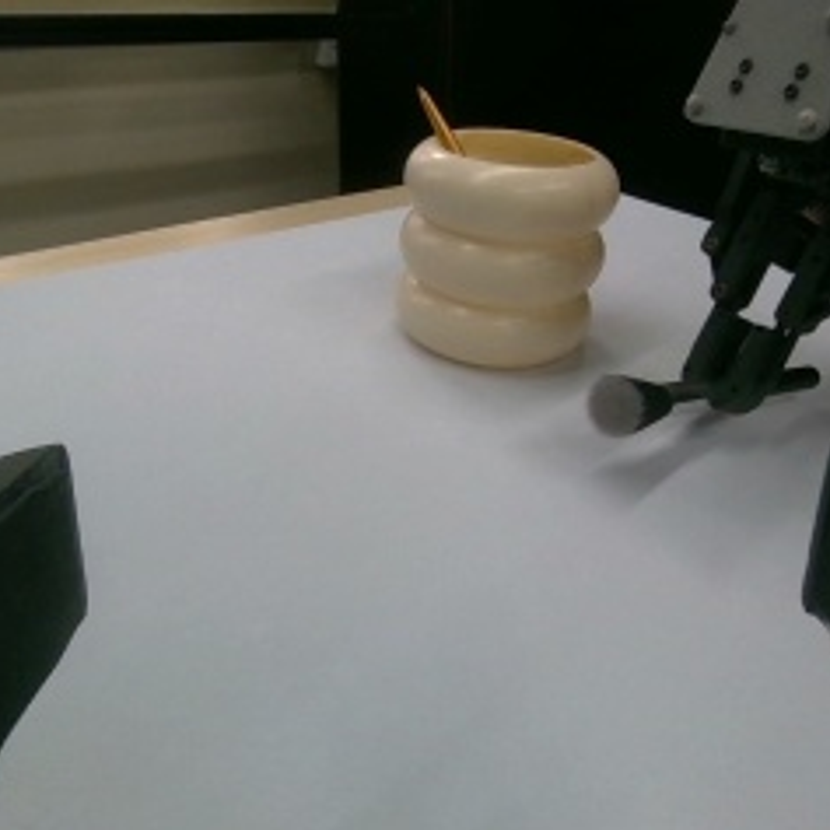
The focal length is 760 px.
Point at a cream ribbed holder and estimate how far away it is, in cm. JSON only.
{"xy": [502, 246], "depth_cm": 34.2}
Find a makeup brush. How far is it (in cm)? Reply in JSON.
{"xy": [656, 393], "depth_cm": 28.8}
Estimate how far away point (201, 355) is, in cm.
37.0
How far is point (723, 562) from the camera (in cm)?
26.5
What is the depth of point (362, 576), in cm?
24.8
